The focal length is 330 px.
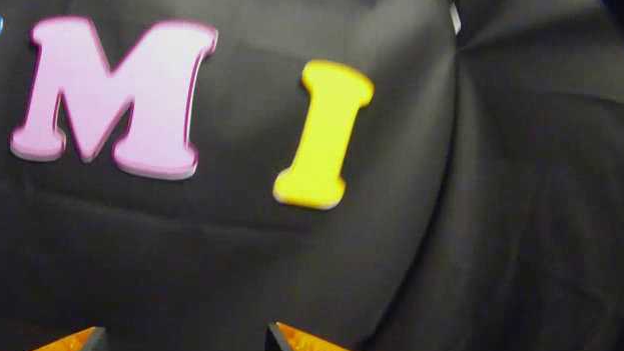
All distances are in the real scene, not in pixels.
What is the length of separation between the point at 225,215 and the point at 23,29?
1.909 feet

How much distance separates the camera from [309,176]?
0.642 metres

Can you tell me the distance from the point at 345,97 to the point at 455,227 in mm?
423

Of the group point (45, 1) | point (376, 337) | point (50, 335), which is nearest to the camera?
point (45, 1)

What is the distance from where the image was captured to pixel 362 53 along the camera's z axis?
68.3 cm

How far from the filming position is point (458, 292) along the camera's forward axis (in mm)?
672

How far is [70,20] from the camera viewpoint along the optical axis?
42.2 centimetres

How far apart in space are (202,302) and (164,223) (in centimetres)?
20.2

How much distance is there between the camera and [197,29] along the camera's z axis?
1.735ft

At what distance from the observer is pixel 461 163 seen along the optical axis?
75.8cm

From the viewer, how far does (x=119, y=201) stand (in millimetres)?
491

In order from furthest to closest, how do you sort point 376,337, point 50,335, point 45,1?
point 376,337 > point 50,335 > point 45,1

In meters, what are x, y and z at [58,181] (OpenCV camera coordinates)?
(-0.427, 0.006, 0.440)

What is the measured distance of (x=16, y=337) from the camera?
39.3cm

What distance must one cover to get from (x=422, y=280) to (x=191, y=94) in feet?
2.301

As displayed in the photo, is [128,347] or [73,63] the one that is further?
[128,347]

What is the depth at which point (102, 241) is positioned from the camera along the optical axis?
48.1cm

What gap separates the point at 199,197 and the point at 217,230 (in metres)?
0.079

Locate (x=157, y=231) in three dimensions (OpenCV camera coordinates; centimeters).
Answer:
(-26.8, 11.5, 52.4)

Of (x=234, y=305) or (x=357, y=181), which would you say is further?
(x=357, y=181)

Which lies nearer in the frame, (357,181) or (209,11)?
(209,11)

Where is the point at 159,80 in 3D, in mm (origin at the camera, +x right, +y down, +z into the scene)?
(-251, -197, 506)

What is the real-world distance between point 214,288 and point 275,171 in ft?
0.931
